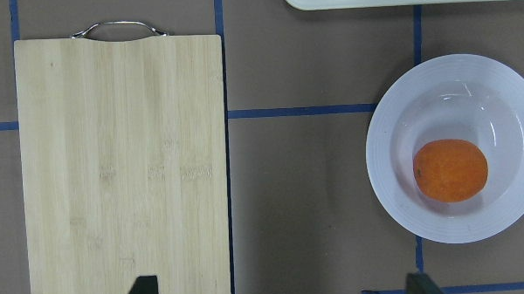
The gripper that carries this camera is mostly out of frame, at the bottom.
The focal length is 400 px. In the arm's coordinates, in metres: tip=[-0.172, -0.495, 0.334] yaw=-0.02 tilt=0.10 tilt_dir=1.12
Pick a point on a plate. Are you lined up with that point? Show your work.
Plate: pixel (466, 97)
Spot straight below the gripper: (248, 179)
Offset right in the image ≈ 0.265 m
Offset up in the image ≈ 0.095 m
Image right, in the arm's axes = (cos(yaw), sin(yaw)) = (cos(-0.02), sin(-0.02)) = (1.000, -0.020)
Image up, in the arm's axes = (-sin(yaw), cos(yaw)) = (0.020, 1.000)
Move = offset right · image right + offset up · image up = 0.265 · (1.000, -0.020) + 0.095 · (0.020, 1.000) = (0.267, 0.090) m
New position = tip + move = (-0.172, -0.495) + (0.267, 0.090) = (0.095, -0.405) m
Length of the move = √(0.267² + 0.090²) = 0.282 m
Lined up (within 0.02 m)? 0.282 ≥ 0.02, so no
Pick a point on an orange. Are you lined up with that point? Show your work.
Orange: pixel (449, 165)
Spot straight below the gripper: (248, 179)
Offset right in the image ≈ 0.219 m
Offset up in the image ≈ 0.018 m
Image right, in the arm's axes = (cos(yaw), sin(yaw)) = (cos(-0.02), sin(-0.02)) = (1.000, -0.020)
Image up, in the arm's axes = (-sin(yaw), cos(yaw)) = (0.020, 1.000)
Move = offset right · image right + offset up · image up = 0.219 · (1.000, -0.020) + 0.018 · (0.020, 1.000) = (0.219, 0.014) m
New position = tip + move = (-0.172, -0.495) + (0.219, 0.014) = (0.047, -0.481) m
Length of the move = √(0.219² + 0.014²) = 0.219 m
Lined up (within 0.02 m)? 0.219 ≥ 0.02, so no
